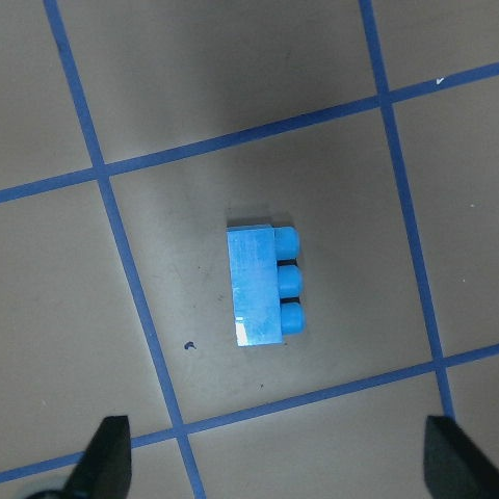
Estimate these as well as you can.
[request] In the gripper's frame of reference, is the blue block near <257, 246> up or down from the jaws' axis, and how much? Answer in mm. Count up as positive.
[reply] 38
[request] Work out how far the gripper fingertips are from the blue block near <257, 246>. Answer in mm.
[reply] 218
